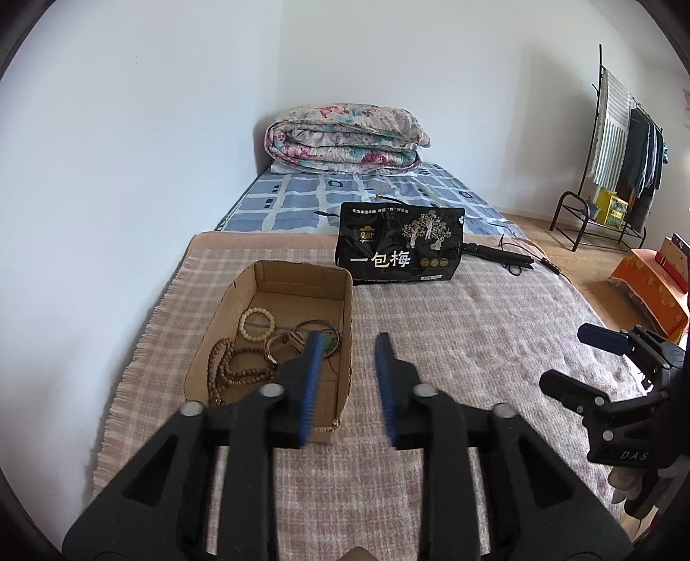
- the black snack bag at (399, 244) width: 14.9cm
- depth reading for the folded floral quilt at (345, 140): 106.6cm
